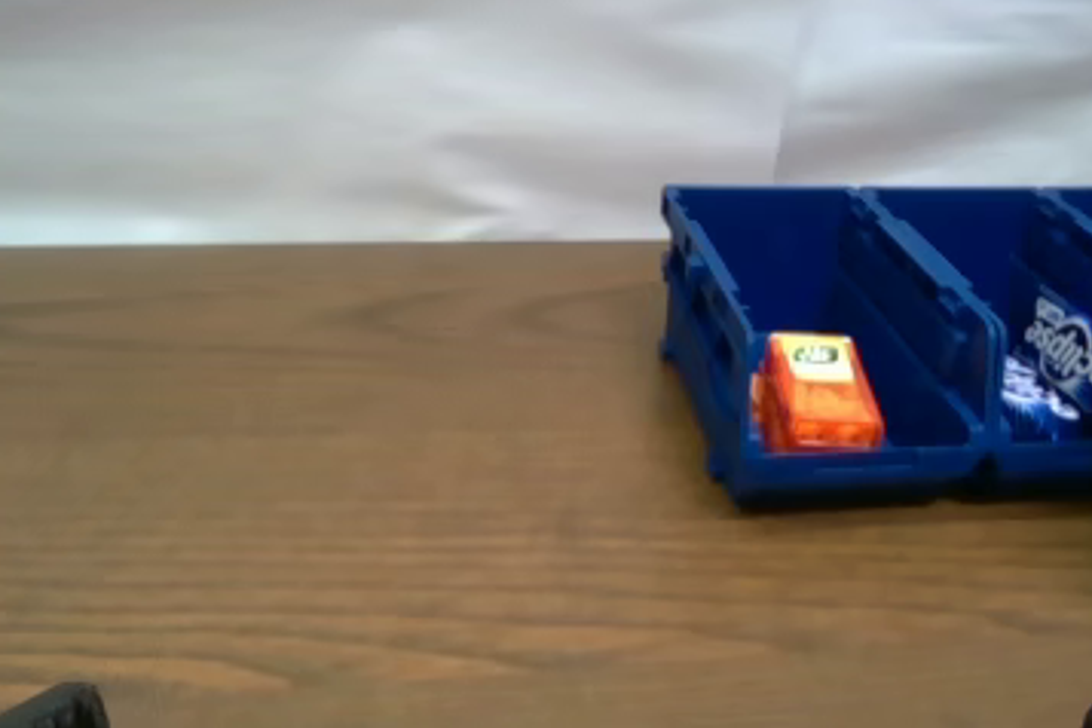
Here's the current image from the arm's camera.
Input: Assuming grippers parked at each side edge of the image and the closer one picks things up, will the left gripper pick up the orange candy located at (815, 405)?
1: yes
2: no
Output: 2
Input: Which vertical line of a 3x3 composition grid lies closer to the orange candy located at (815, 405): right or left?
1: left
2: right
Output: 2
